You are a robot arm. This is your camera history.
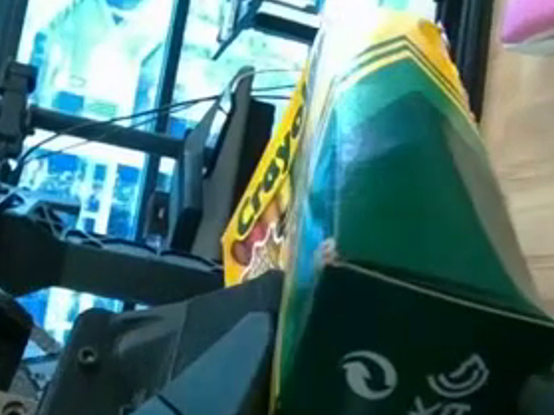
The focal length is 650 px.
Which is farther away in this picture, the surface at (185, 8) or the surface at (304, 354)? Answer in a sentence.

It's the surface at (185, 8).

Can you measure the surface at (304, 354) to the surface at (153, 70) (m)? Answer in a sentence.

The distance is about 3.45 meters.

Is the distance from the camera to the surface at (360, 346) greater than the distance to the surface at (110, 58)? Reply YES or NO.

NO

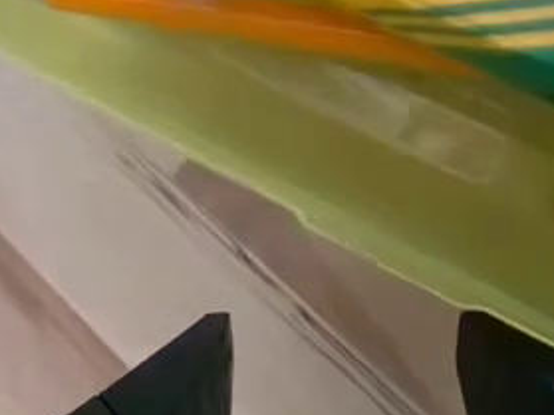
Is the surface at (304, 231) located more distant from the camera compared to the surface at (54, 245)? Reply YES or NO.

NO

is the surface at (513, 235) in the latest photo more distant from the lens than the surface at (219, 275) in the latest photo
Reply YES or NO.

NO

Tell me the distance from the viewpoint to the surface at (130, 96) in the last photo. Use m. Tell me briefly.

Looks like 0.15 meters.

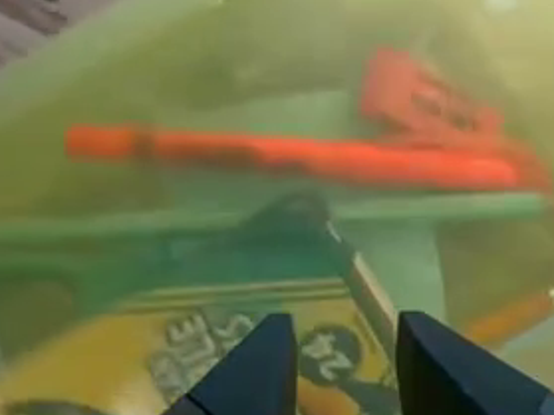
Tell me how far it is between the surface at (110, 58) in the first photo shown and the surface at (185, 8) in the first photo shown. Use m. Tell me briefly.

Around 0.48 meters.

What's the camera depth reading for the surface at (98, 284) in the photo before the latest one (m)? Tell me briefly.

Close to 0.16 meters.

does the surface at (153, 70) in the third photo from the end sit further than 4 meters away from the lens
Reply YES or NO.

NO

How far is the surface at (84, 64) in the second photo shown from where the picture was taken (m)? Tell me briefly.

Roughly 0.15 meters from the viewpoint.

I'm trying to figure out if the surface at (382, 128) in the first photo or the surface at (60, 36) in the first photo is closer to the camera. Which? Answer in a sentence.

That would be the surface at (382, 128) in the first photo.

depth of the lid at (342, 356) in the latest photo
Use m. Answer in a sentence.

It's roughly 0.20 meters from the lens.

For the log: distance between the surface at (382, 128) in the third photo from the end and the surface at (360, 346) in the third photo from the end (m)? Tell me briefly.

Somewhere around 0.03 meters.

